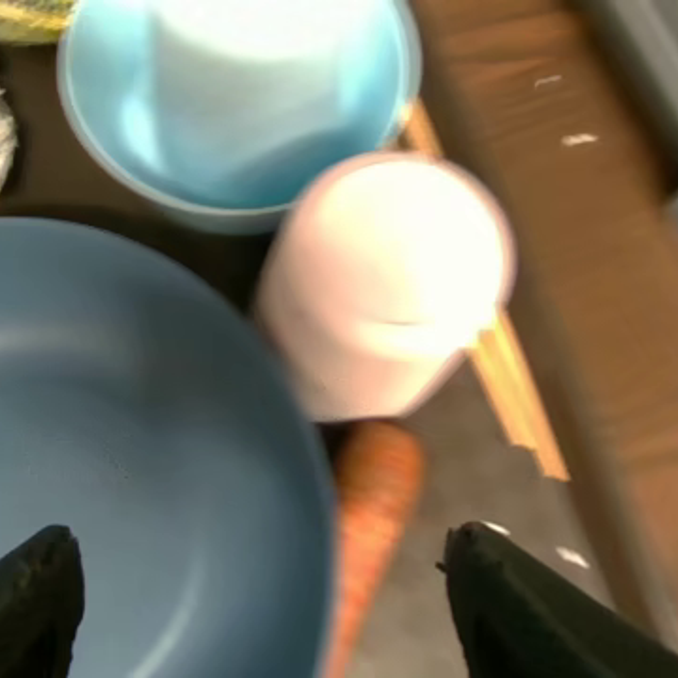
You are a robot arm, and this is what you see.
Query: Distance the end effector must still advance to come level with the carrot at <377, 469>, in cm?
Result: 8.7 cm.
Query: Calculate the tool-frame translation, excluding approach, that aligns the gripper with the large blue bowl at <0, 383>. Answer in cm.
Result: Left 9.4 cm / down 4.1 cm.
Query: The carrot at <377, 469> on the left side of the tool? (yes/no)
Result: No.
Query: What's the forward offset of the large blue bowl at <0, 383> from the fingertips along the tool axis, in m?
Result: 0.124 m.
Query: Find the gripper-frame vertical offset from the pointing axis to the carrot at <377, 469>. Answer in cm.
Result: Down 5.1 cm.
